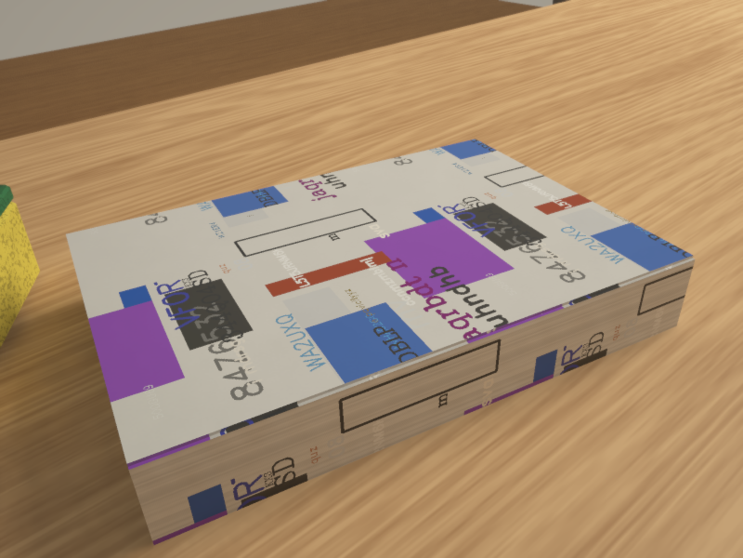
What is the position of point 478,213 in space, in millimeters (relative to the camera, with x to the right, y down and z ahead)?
(40, -24, 244)

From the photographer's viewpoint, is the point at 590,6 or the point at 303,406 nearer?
the point at 303,406

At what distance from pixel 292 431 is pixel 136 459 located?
0.123 ft

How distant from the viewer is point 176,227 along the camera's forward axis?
242 mm

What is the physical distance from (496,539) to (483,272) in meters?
0.08

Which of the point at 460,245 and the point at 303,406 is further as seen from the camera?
the point at 460,245

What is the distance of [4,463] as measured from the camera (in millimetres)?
185

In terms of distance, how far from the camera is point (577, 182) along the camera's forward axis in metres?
0.33

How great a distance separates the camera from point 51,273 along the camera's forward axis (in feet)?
0.89

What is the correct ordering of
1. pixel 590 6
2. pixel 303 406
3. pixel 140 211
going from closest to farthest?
pixel 303 406, pixel 140 211, pixel 590 6

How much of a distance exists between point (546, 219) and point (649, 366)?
6.3cm

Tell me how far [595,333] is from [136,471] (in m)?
0.14

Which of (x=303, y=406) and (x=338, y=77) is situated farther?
(x=338, y=77)

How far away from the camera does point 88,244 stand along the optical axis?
233 millimetres

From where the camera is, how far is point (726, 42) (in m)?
0.55

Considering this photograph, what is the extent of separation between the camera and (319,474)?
0.18m

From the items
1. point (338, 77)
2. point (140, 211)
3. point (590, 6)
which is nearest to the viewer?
point (140, 211)

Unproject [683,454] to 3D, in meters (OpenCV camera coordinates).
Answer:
(0.086, 0.048, 0.181)

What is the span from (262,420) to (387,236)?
93 millimetres

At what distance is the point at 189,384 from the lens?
0.17m

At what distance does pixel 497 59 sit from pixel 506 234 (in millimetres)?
344

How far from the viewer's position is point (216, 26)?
4.57 meters

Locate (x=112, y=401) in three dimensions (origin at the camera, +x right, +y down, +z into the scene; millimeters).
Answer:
(-65, 31, 164)
